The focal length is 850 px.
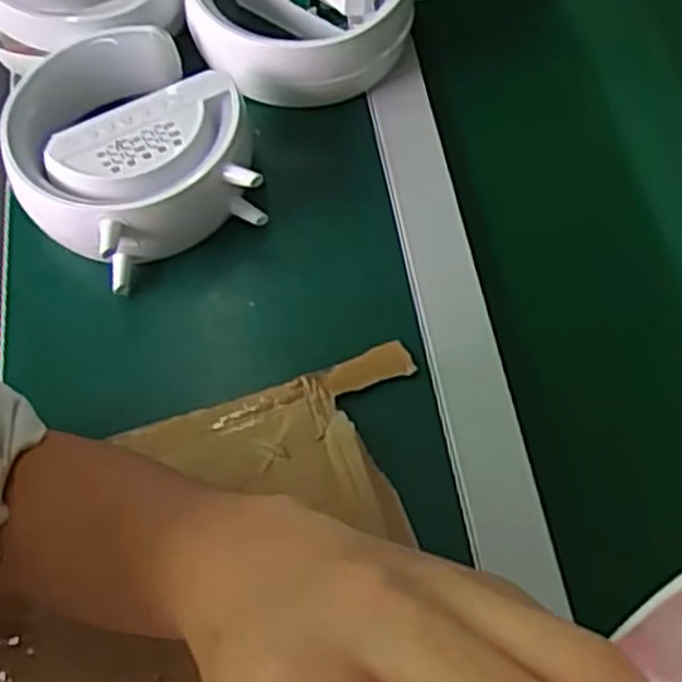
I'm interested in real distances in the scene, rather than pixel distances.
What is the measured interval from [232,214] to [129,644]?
0.846 ft

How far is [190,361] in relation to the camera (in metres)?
0.537

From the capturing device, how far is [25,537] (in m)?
0.350

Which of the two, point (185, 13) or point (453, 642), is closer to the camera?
point (453, 642)

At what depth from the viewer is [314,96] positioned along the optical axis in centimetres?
57.1

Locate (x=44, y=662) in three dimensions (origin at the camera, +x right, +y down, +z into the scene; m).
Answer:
(-0.144, 0.156, 0.411)

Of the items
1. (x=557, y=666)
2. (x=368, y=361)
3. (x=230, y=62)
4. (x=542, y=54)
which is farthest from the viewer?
(x=542, y=54)

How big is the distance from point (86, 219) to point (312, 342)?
0.149 metres

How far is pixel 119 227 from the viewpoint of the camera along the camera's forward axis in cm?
48.7

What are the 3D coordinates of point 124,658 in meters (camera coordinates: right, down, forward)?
(-0.107, 0.156, 0.417)

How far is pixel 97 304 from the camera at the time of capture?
0.534 meters

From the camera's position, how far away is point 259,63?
21.68 inches

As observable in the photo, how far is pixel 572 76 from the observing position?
27.35 inches

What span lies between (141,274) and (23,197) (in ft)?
0.269

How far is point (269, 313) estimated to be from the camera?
51.3 cm

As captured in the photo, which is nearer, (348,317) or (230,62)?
(348,317)

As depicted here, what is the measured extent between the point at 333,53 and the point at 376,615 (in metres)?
0.438

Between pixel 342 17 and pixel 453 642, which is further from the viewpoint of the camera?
pixel 342 17

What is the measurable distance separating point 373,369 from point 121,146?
197 mm

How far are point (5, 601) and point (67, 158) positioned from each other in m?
0.247

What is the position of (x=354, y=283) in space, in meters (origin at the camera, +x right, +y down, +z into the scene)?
(0.008, -0.034, 0.499)

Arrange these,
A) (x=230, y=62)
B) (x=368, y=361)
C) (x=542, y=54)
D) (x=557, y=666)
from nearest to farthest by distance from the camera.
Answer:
(x=557, y=666) < (x=368, y=361) < (x=230, y=62) < (x=542, y=54)

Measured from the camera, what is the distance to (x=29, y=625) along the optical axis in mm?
419
